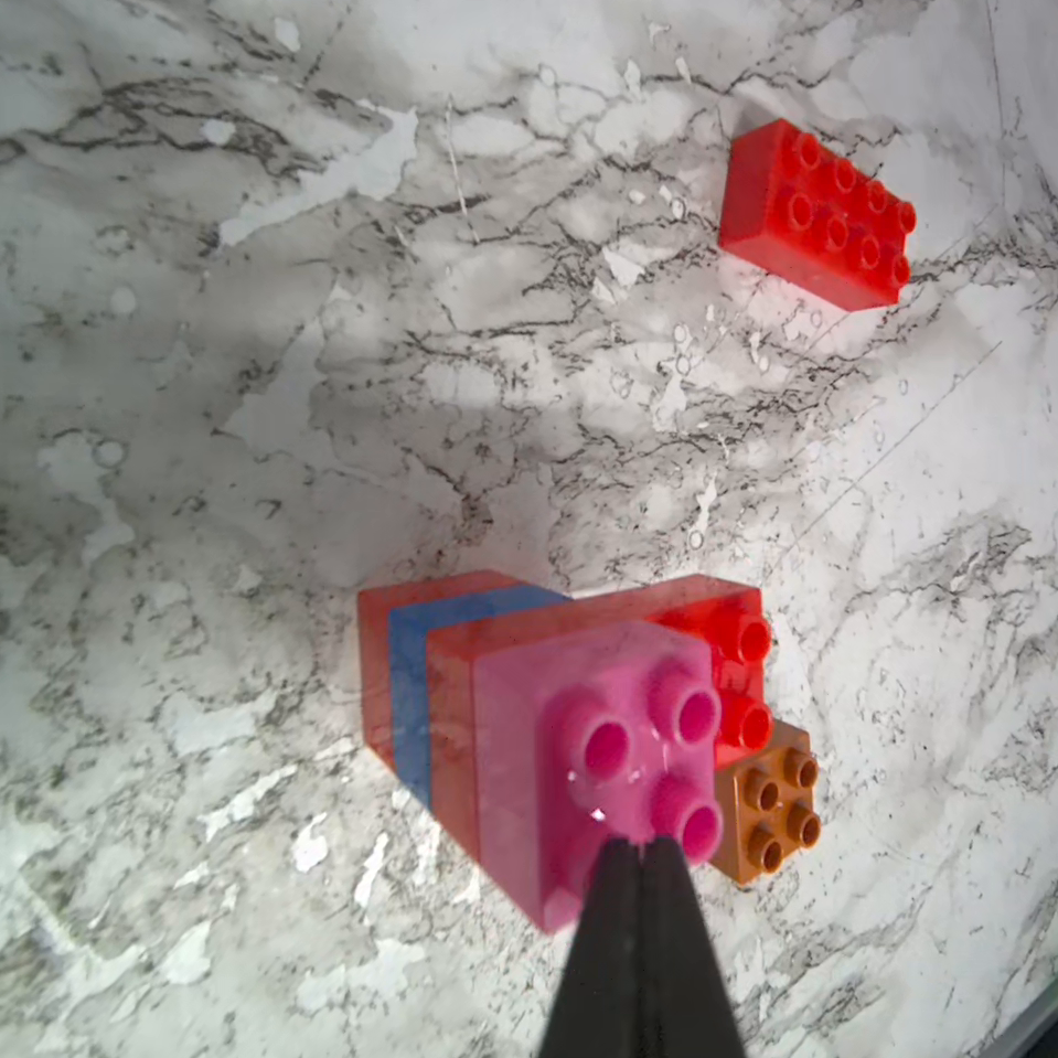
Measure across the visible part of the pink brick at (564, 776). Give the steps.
Actual span ≈ 3.4 cm
Endpoints: (476, 780), (712, 770)
Span in pixels = √((712 − 476)² + (780 − 770)²) = 236 px
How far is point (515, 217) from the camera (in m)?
0.169
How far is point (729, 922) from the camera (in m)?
0.221
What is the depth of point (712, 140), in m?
0.203
